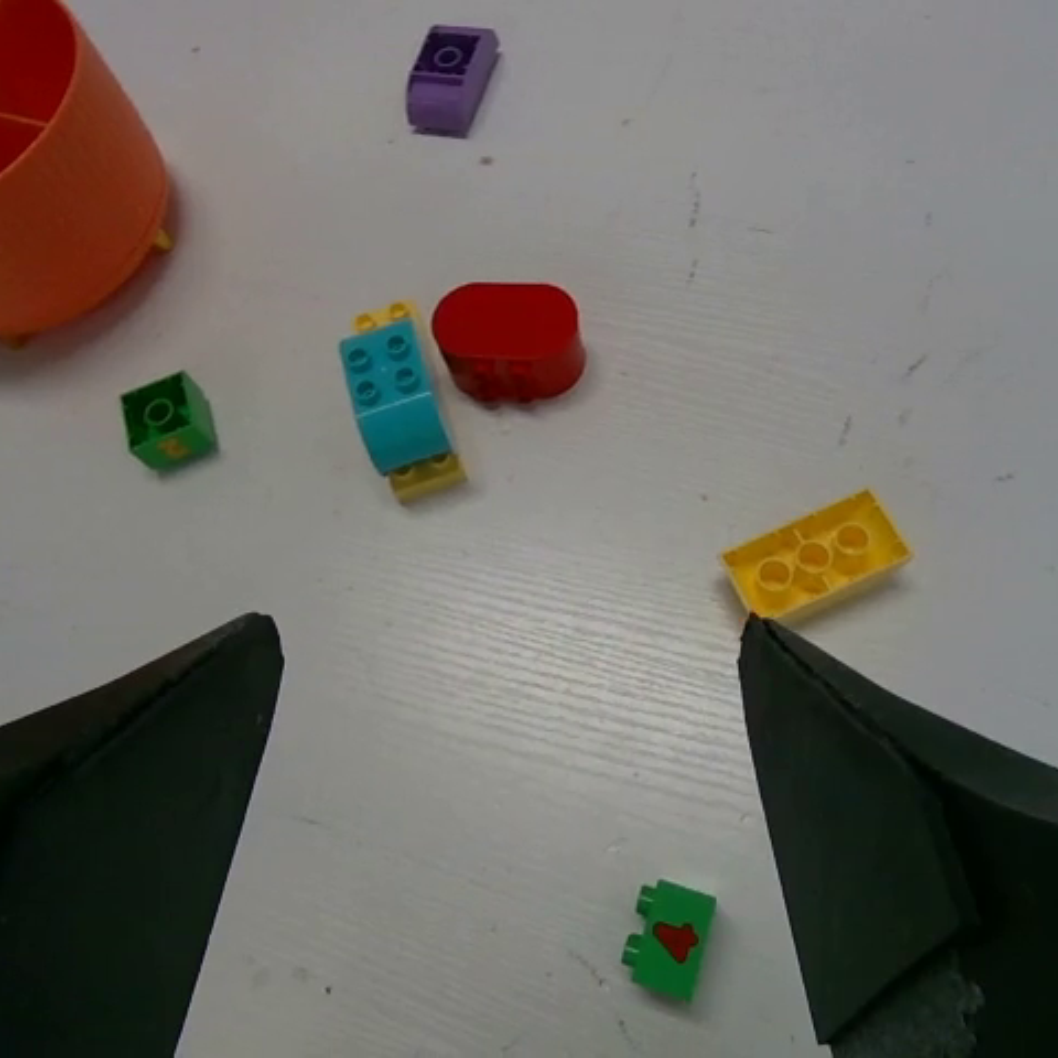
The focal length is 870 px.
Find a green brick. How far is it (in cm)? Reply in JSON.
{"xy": [170, 424], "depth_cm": 38.4}
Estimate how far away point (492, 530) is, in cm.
36.3
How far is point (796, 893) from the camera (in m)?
0.12
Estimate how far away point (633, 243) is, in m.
0.41
